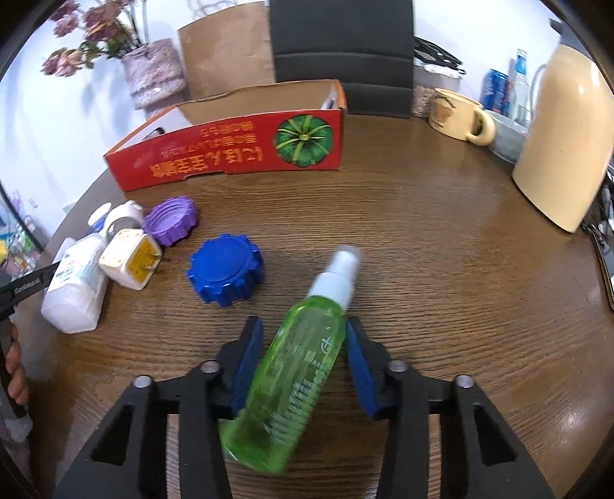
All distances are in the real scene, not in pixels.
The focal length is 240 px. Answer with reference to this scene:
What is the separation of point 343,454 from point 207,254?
14.8 cm

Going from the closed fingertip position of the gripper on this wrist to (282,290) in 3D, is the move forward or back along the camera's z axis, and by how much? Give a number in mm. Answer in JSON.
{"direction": "forward", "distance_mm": 22}

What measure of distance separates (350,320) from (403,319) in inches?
1.77

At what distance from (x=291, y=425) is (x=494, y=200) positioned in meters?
0.292

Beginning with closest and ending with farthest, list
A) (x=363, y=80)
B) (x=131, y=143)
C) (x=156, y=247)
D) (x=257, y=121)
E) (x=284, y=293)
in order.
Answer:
(x=284, y=293) → (x=156, y=247) → (x=257, y=121) → (x=131, y=143) → (x=363, y=80)

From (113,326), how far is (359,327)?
0.184 meters

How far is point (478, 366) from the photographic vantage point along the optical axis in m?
0.104

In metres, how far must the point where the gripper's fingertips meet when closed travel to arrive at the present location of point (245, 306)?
0.042

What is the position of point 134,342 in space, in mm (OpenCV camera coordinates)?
(-122, 59, 130)

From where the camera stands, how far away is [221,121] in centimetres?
19.4

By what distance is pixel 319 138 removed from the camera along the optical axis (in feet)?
0.679

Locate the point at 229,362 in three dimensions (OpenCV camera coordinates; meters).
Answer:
(-0.027, 0.038, 0.078)

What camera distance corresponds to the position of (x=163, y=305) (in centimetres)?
14.9

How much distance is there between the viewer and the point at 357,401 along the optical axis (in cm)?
10.5

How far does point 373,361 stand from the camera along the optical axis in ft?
0.260

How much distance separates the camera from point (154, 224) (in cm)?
18.4

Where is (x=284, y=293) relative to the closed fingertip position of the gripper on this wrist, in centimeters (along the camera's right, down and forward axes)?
(-1.3, -1.5, 2.1)

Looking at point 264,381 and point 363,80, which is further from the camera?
point 363,80

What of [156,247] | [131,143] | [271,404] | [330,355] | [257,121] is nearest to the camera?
[271,404]

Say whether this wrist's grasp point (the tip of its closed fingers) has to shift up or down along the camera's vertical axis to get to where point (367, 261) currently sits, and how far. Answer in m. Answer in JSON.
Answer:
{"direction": "up", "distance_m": 0.035}

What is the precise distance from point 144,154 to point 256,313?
24.6cm

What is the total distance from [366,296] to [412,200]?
0.115 metres

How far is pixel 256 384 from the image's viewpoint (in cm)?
8.7

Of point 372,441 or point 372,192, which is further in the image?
point 372,192

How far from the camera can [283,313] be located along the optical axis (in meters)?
0.141

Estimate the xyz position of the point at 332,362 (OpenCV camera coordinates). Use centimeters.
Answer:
(1.3, 4.7, 10.0)

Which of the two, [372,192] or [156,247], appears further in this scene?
[372,192]
